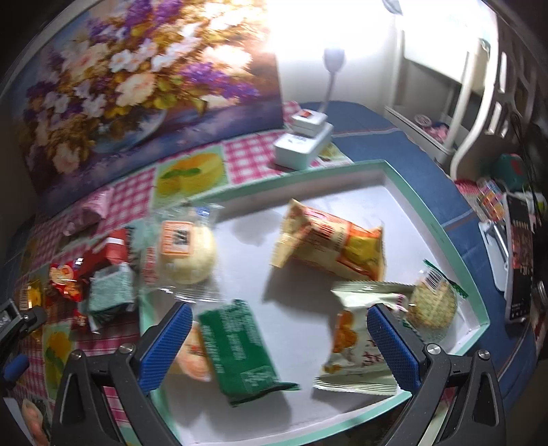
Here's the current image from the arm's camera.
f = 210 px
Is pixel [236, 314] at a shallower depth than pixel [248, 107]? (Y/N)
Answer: Y
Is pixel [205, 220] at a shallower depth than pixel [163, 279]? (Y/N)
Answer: N
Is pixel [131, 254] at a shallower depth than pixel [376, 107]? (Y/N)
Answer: Y
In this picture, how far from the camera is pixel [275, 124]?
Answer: 33.5 cm
